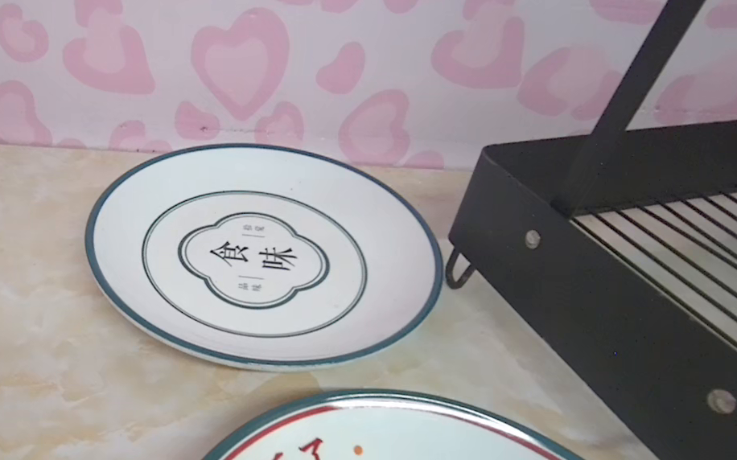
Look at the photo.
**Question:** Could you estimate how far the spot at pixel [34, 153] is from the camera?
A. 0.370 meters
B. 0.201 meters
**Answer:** A

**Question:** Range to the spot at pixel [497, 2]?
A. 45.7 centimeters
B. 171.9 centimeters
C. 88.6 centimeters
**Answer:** A

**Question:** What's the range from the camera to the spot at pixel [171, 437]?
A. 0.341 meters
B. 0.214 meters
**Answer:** B

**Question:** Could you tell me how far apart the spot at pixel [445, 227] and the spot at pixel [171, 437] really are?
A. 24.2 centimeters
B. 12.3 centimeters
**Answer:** A

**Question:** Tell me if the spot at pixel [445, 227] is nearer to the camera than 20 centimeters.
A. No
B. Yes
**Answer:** A

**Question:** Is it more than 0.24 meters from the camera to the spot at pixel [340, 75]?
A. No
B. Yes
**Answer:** B

